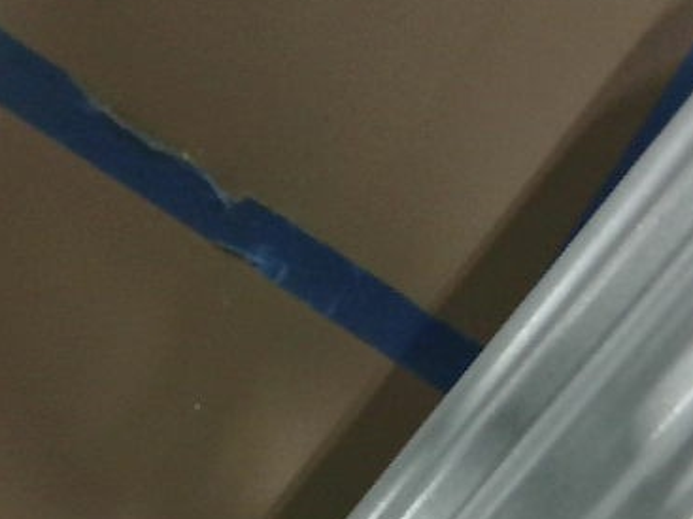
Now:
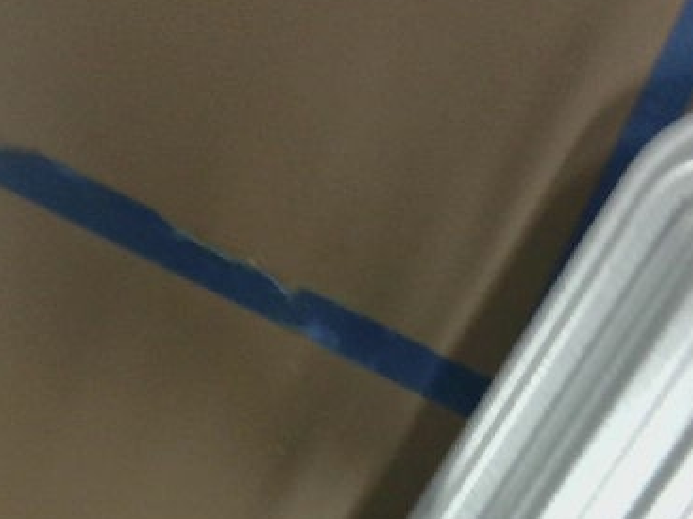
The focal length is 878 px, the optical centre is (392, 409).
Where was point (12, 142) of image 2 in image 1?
out of view
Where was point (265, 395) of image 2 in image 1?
[186, 334]
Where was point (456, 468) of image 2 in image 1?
[422, 460]
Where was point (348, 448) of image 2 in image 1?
[287, 417]
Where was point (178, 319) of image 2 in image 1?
[81, 220]
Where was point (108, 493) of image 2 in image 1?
out of view
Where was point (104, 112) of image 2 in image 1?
out of view
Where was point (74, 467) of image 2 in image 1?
out of view
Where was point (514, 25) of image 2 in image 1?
out of view
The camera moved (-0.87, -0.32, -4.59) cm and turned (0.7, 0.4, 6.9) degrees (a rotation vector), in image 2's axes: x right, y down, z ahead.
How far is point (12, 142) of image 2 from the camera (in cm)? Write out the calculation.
In image 1: out of view, so can't triangulate
Depth by eye ≈ 18.0 cm
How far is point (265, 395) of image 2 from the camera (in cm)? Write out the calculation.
In image 1: (186, 334)
Lens distortion: small
With the camera's turn undone = (186, 334) rotated by (-0.7, -0.4, -6.9) degrees = (173, 370)
Disparity in x = 173 − 265 = -92 px
Pixels from centre = 173 − 392 = -219 px
Depth = (focal length × move right − pixels from centre × move ahead) / disparity = (878 × (-0.87) − (-219) × (-4.59)) / (-92) = (-763.86 − 1005.21) / (-92) = -1769.07 / (-92) = 19.2 cm
